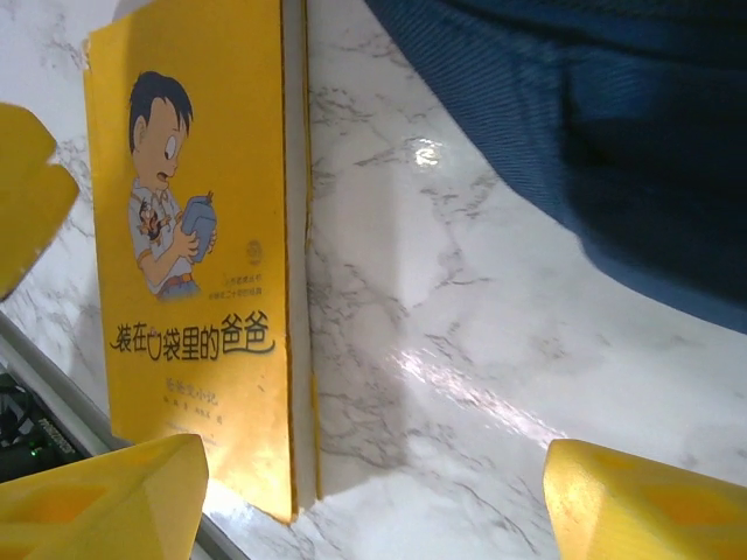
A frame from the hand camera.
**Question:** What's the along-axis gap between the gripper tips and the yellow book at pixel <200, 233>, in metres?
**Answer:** 0.113

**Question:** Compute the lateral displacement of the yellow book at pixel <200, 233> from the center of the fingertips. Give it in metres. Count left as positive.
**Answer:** 0.074

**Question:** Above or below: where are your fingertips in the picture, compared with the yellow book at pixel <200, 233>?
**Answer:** below

